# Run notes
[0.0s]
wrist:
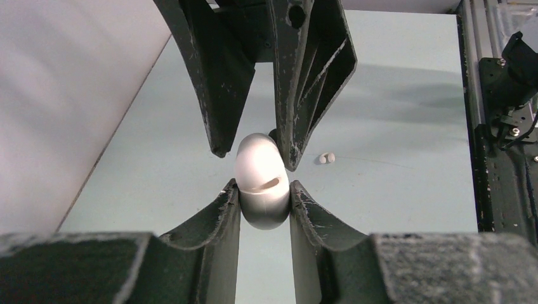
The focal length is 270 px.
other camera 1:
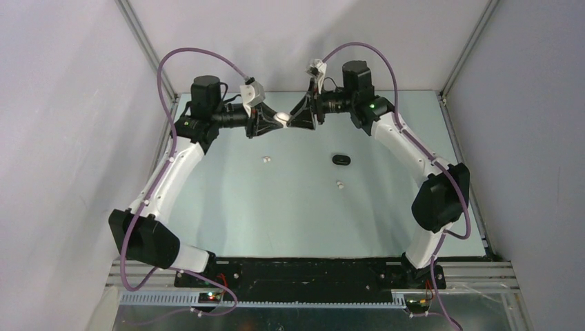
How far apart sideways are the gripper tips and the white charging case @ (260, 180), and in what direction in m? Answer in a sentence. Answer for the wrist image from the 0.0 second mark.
It comes to 0.003 m to the left.
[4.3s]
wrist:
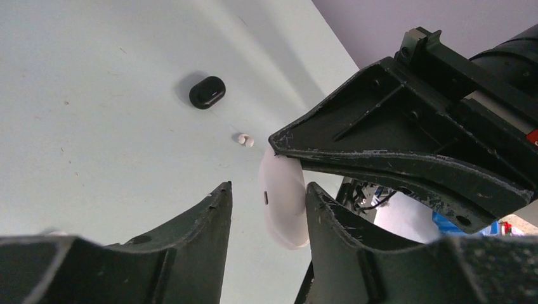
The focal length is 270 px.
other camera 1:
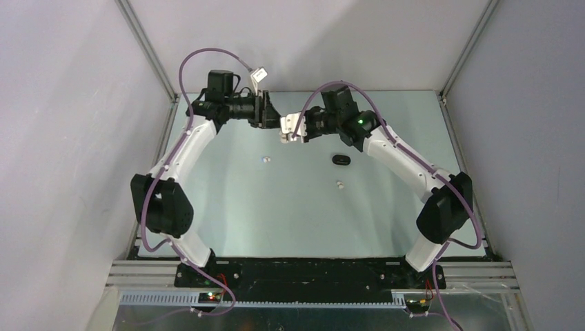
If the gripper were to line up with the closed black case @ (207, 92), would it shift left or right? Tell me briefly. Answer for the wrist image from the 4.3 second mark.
Left!
